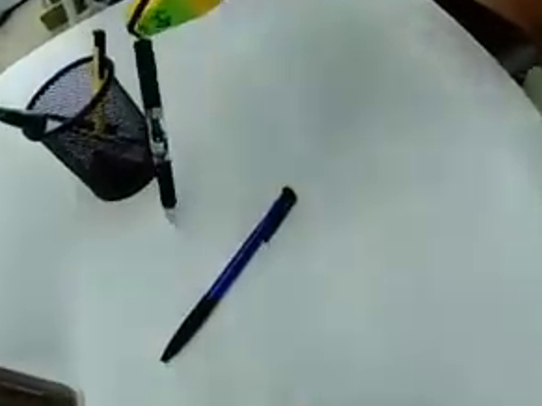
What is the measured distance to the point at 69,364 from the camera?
24.7cm

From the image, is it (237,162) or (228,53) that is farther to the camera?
(228,53)

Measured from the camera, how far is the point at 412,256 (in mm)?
234

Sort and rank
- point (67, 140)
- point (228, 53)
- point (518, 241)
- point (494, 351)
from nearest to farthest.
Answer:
point (494, 351) → point (518, 241) → point (67, 140) → point (228, 53)

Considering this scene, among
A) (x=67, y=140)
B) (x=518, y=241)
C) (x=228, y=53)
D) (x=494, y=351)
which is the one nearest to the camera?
(x=494, y=351)

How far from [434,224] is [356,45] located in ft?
0.641

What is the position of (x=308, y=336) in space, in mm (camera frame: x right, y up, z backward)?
(24, -78, -224)

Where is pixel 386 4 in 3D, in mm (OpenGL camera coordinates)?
(134, 213, -376)

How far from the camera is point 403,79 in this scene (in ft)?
1.028

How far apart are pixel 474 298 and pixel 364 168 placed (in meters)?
0.118

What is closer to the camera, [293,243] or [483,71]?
[293,243]

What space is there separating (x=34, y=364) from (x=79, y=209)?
0.147m

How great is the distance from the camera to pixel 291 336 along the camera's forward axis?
0.226 metres

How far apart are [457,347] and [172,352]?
0.580 feet

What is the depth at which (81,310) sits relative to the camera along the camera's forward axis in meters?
0.271

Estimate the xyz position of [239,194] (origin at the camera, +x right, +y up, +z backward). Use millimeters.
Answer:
(-23, 6, -292)

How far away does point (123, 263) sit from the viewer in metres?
0.285

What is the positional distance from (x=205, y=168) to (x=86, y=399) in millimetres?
201

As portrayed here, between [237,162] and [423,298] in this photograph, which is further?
[237,162]

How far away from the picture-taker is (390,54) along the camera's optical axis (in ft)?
1.092

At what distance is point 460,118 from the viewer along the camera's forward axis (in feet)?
0.914

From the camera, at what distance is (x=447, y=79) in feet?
0.989

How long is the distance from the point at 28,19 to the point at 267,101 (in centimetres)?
406.6
